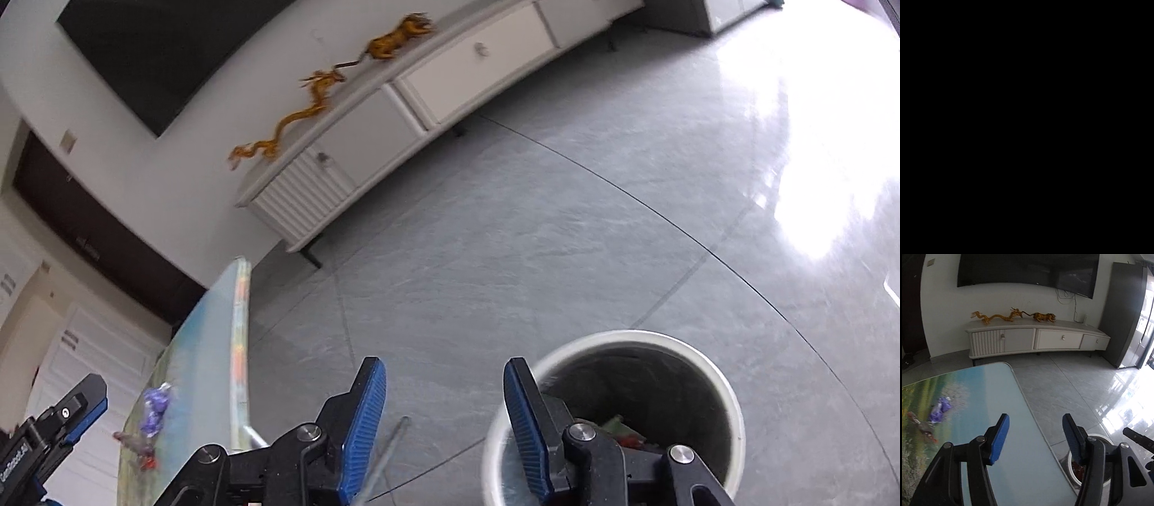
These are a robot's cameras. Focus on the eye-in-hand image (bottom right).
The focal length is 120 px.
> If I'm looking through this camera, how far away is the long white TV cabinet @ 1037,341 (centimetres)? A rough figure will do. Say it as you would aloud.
one hundred fifteen centimetres
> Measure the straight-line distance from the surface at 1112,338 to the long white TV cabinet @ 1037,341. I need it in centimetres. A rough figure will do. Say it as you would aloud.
one hundred twenty centimetres
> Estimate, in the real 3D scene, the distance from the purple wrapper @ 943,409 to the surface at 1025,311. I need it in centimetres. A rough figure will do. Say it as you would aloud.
one hundred twenty-five centimetres
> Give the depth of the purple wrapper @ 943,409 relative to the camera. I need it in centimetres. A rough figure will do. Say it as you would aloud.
twenty-two centimetres
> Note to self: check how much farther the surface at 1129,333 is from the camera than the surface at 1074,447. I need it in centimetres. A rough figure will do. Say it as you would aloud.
one hundred centimetres
